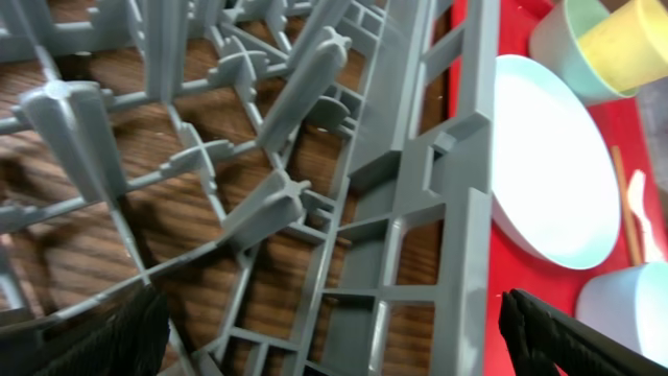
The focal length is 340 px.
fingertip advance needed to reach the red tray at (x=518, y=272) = 5.1 inches
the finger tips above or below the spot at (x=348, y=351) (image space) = above
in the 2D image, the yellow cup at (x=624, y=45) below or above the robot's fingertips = above
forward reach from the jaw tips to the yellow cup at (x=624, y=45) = 9.4 inches
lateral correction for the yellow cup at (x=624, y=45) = right
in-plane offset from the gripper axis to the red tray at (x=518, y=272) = right by 5.5 inches and down by 3.8 inches
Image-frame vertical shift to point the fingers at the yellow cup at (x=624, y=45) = up
